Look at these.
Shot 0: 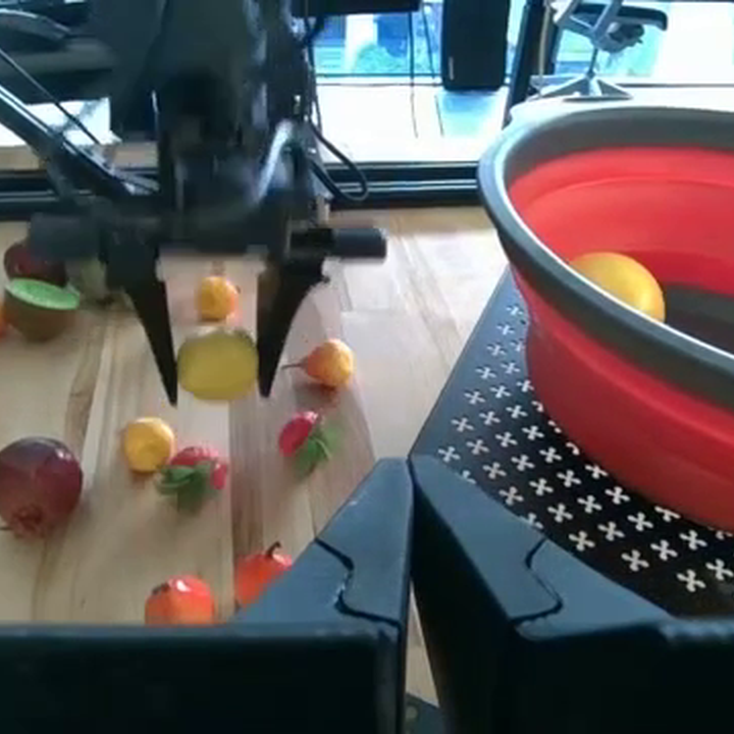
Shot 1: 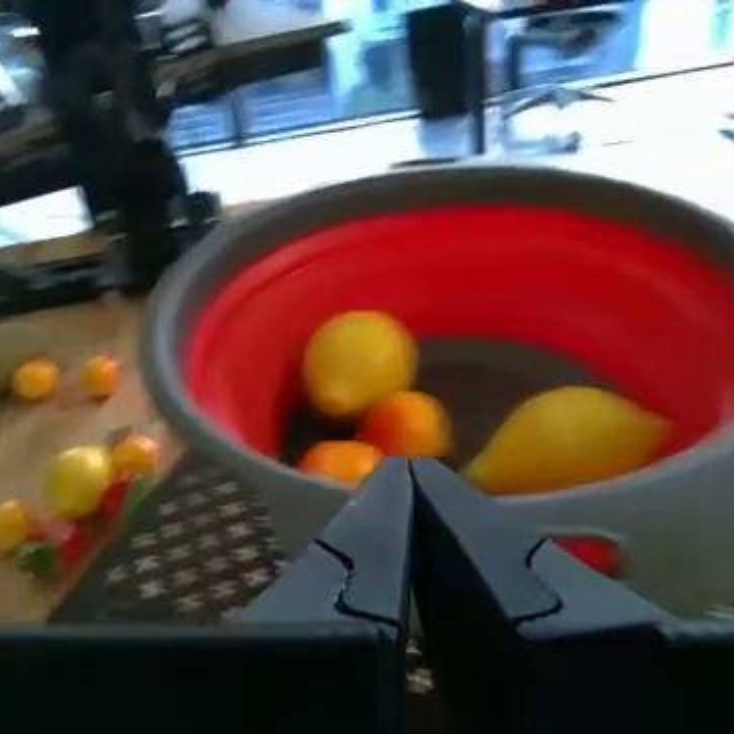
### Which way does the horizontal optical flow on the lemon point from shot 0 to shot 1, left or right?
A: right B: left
A: right

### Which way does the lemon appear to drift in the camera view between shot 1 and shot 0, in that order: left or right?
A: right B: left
B: left

